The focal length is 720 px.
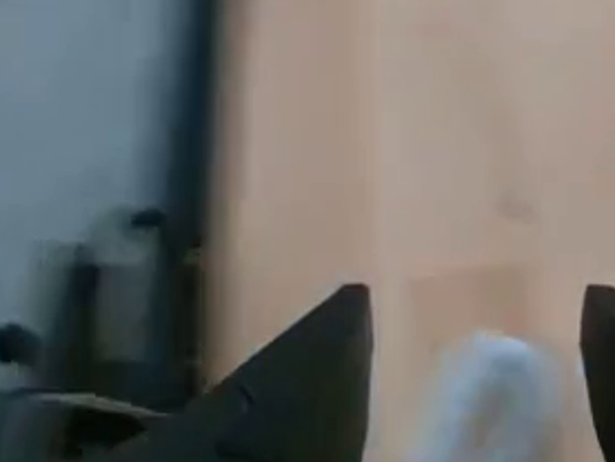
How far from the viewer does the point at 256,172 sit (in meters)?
0.237

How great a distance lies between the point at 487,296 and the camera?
0.625 feet

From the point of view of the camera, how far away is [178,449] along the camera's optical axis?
0.064 m

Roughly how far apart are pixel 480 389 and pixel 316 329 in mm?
94

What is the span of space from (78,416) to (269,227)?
7.9 cm

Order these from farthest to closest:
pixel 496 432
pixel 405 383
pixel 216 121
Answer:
pixel 216 121, pixel 405 383, pixel 496 432

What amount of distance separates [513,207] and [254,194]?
8.3 cm

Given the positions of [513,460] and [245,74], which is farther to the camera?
[245,74]

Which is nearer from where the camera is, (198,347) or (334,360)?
(334,360)

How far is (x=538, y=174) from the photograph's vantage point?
197mm

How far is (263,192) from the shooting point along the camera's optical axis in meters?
0.233

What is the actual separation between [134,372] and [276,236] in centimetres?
5.6

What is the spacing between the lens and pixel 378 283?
20.5 centimetres

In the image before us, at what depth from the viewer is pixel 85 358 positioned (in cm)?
18.6

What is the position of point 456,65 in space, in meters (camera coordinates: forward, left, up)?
(0.221, -0.046, 0.052)

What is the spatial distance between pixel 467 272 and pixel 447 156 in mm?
37

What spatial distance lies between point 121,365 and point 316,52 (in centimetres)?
11.9

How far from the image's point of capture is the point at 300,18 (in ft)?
0.834

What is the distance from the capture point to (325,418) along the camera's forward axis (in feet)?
0.256

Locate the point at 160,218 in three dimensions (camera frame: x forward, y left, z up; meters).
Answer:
(0.234, 0.044, 0.004)

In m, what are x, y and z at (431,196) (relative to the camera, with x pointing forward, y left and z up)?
(0.208, -0.036, 0.010)

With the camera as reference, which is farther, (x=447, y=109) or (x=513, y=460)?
(x=447, y=109)

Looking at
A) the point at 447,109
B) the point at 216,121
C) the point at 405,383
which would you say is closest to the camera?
the point at 405,383
